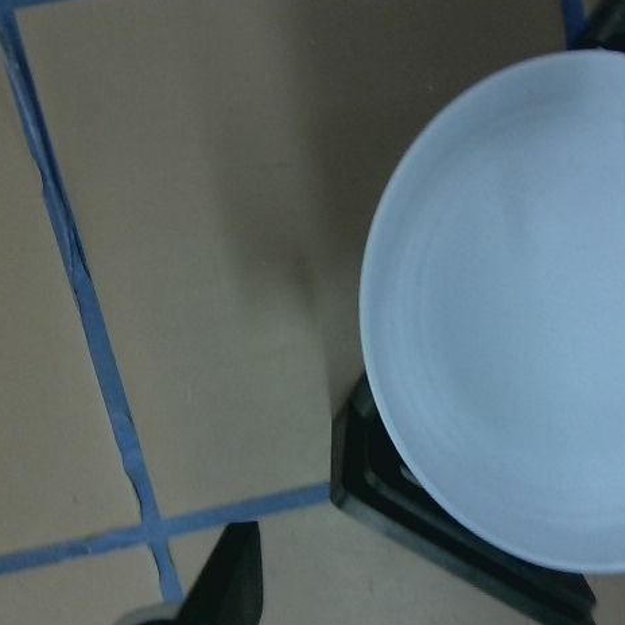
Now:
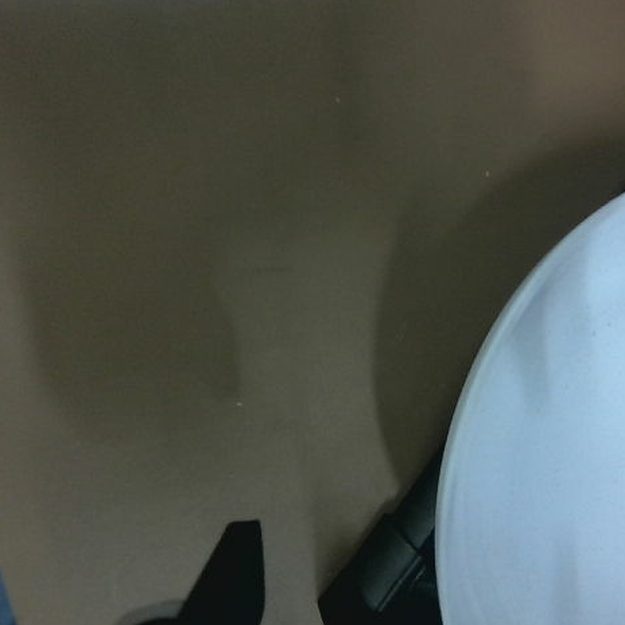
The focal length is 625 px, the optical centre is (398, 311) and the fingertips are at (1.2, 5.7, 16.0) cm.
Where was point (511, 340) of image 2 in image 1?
[416, 198]
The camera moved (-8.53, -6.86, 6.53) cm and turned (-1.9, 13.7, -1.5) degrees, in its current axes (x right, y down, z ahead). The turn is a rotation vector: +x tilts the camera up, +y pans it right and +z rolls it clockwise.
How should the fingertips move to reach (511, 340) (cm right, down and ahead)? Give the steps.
In image 1: (416, 198)
Lens distortion: small
With the camera's turn undone = (416, 198) rotated by (1.9, -13.7, 1.5) degrees = (268, 172)
Shift in x = 268 − 511 = -243 px
Pixels from centre = 268 − 398 = -130 px
Depth = (focal length × move right − pixels from centre × move ahead) ÷ shift = (625 × (-8.53) − (-130) × 6.53) ÷ (-243) = (-5331.25 − (-848.9)) ÷ (-243) = -4482.35 ÷ (-243) = 18.4 cm
Right of the camera = (x − centre x) × depth ÷ focal length = (511 − 398) × 18.4 ÷ 625 = 3.3 cm
Down from the camera = (y − centre y) × depth ÷ focal length = (340 − 311) × 18.4 ÷ 625 = 0.9 cm
From the fingertips = (right, down, depth) − fingertips = (3.3, 0.9, 18.4) − (1.2, 5.7, 16.0) = (2.1, -4.8, 2.4) cm
Between the fingers? no
